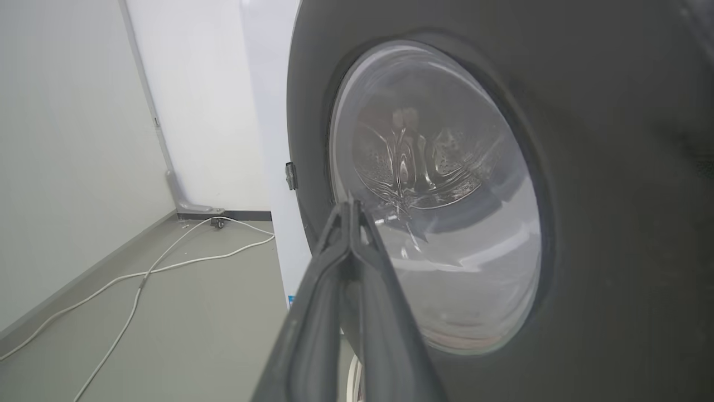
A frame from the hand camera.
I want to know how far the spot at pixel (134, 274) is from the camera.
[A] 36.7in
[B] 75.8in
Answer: A
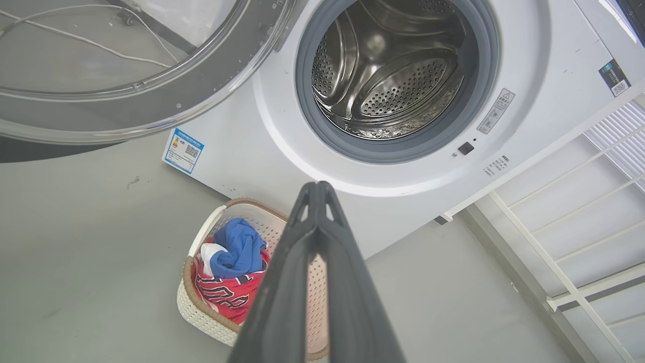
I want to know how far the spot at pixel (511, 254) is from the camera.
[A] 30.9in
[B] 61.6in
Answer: B
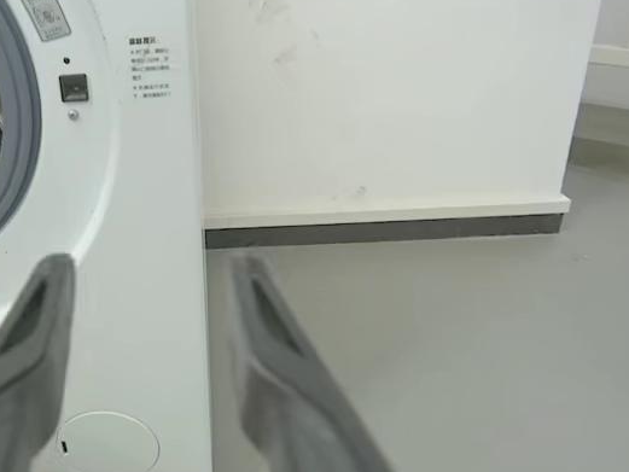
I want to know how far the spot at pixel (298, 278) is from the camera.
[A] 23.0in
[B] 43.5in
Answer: B
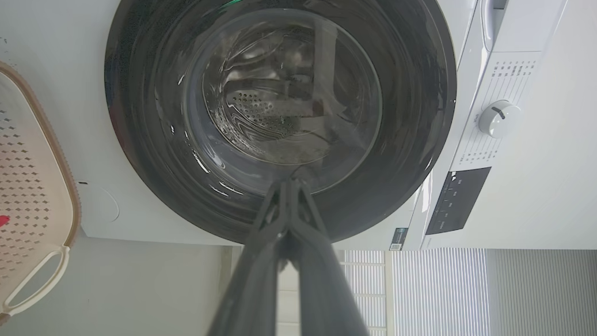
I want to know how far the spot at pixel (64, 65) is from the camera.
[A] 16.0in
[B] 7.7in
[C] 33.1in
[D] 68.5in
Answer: A
